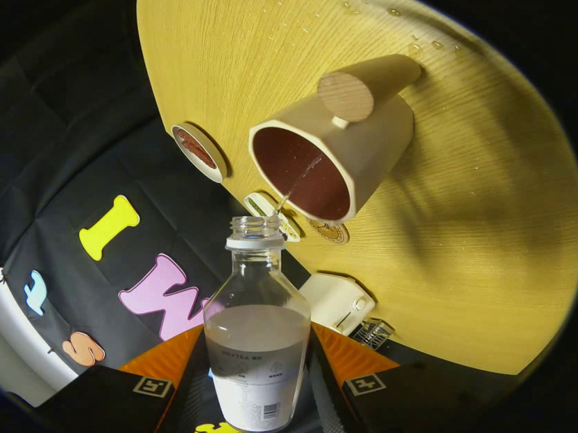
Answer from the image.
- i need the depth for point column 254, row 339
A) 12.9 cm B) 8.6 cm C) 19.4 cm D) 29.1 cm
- B)
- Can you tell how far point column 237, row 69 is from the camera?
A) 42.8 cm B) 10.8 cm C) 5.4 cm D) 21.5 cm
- D)
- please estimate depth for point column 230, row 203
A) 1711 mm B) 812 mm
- B)
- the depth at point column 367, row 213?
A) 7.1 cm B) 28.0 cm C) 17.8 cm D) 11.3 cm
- B)
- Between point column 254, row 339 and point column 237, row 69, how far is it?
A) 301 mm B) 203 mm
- A)
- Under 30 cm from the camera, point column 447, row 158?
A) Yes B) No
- A)
